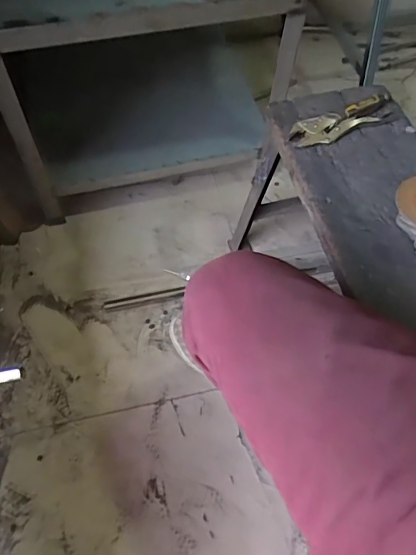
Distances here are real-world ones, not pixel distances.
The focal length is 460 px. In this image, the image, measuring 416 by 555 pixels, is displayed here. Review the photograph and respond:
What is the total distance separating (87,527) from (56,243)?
647mm

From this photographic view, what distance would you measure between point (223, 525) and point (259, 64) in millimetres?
1198

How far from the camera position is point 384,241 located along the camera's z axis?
0.706m

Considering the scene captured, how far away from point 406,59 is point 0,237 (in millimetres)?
1340

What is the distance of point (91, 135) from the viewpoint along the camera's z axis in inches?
41.42

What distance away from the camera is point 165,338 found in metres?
1.049

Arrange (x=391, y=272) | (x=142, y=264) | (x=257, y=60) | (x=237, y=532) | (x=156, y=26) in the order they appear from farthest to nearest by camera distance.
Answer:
(x=257, y=60) > (x=142, y=264) > (x=237, y=532) > (x=156, y=26) > (x=391, y=272)

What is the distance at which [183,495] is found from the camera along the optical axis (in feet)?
2.943

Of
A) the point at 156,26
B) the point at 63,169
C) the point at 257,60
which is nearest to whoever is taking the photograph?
the point at 156,26

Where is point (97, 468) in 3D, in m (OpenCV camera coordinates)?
(-0.216, 0.368, 0.906)

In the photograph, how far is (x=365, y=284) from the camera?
68.6 centimetres

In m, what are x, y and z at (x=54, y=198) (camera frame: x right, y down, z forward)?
(-0.368, -0.190, 1.069)

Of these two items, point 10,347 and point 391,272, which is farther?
point 10,347

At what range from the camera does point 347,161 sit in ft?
2.568

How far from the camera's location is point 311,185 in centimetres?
75.7

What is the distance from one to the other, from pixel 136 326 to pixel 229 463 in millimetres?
349

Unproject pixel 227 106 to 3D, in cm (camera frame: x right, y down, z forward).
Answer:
(5.1, -45.7, 119.4)

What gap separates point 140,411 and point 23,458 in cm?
24.3

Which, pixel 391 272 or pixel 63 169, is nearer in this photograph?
pixel 391 272

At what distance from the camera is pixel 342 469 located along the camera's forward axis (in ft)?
1.351

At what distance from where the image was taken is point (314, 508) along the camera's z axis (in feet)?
1.387

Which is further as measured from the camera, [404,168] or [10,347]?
[10,347]

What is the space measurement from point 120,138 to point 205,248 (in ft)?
1.121
